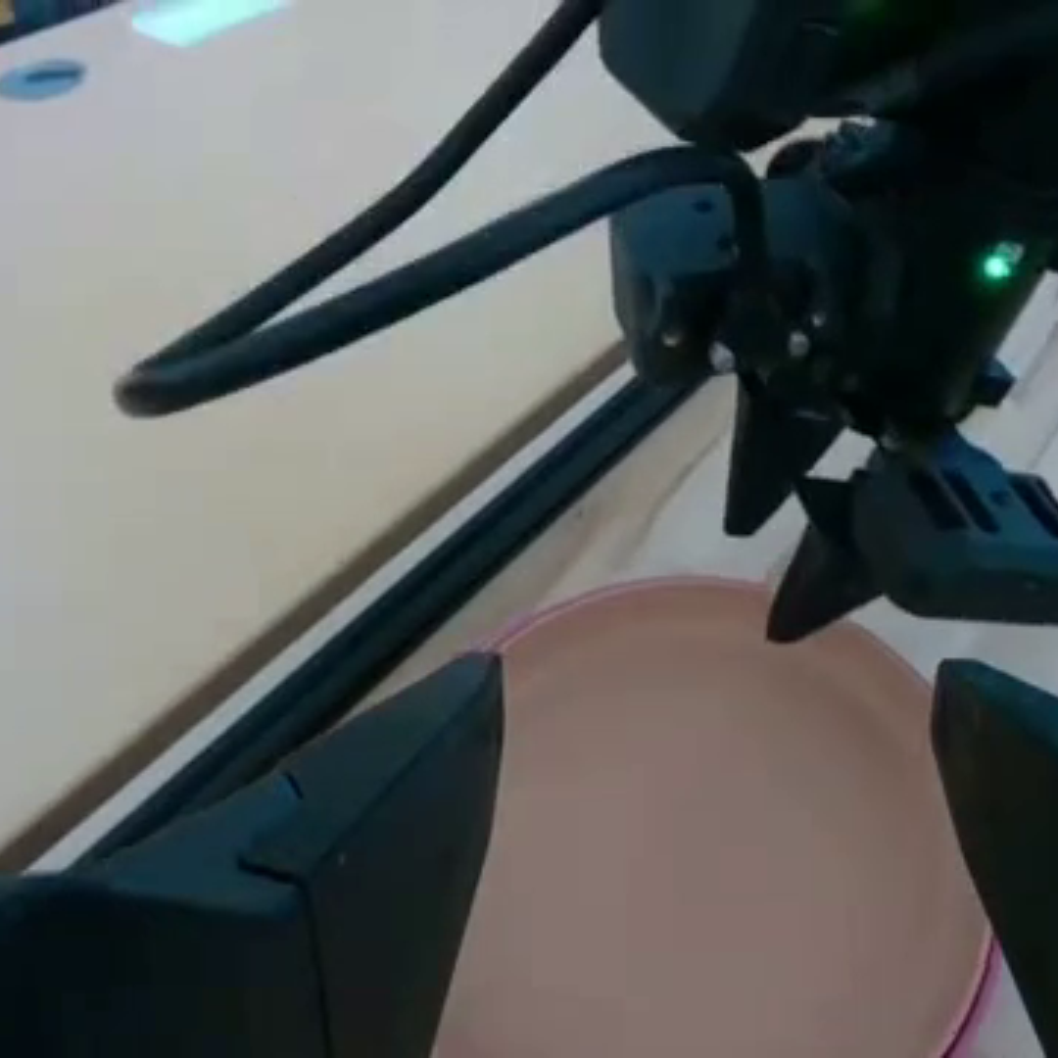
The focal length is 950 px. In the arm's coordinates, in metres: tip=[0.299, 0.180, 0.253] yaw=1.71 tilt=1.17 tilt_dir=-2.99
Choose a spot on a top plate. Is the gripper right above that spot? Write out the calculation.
Top plate: pixel (700, 794)
Where the gripper would land: below the picture
Offset right in the picture ≈ 0.004 m
Offset up in the picture ≈ 0.127 m
Picture right, in the arm's axes = (cos(yaw), sin(yaw)) = (cos(1.71), sin(1.71)) = (-0.139, 0.990)
Picture up, in the arm's axes = (-sin(yaw), cos(yaw)) = (-0.990, -0.139)
Move = offset right × picture right + offset up × picture up = 0.004 × (-0.139, 0.990) + 0.127 × (-0.990, -0.139) = (-0.126, -0.014) m
Target = tip + move = (0.299, 0.180) + (-0.126, -0.014) = (0.173, 0.166) m
Distance to move = √((-0.126)² + (-0.014)²) = 0.127 m
Lined up (within 0.02 m)? 0.127 ≥ 0.02, so no
